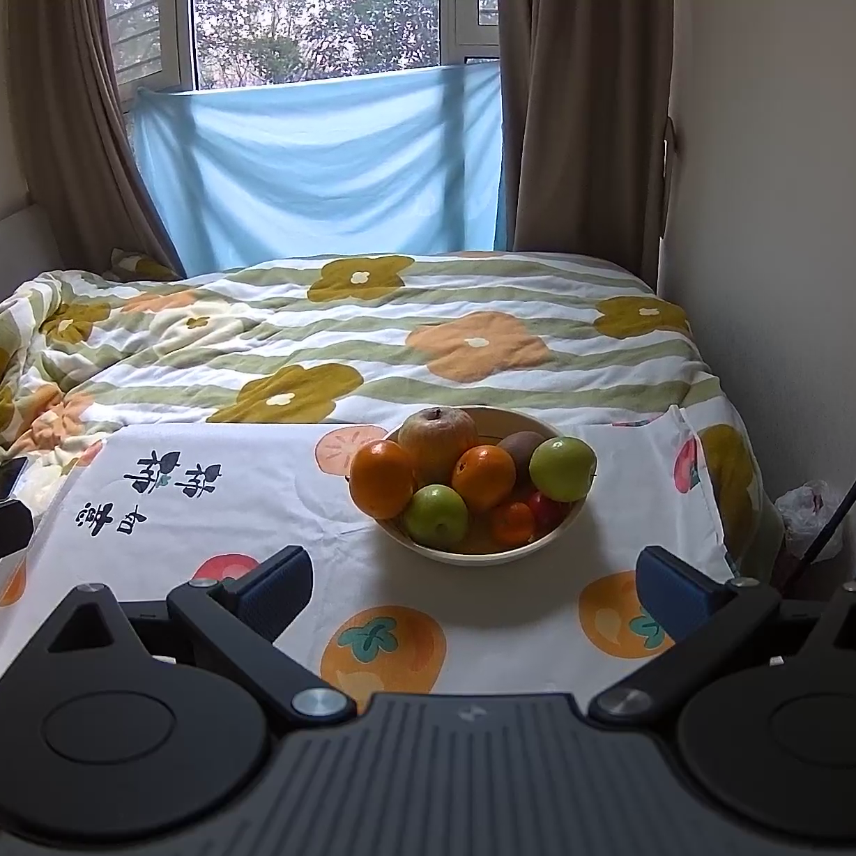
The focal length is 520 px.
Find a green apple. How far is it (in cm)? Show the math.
Pixel: (561, 467)
Edge pixels: (550, 499), (573, 438)
Apparent size = √((573 − 550)² + (499 − 438)²) = 65 px
Real size ≈ 5.3 cm
Distance = focal length × real size / apparent size = 520 × 5.3 / 65 = 42.4 cm
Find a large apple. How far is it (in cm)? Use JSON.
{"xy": [437, 436], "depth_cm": 45.4}
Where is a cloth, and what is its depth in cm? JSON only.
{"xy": [391, 162], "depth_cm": 153.5}
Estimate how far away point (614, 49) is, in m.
1.177
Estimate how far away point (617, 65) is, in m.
1.204
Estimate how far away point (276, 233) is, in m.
1.631
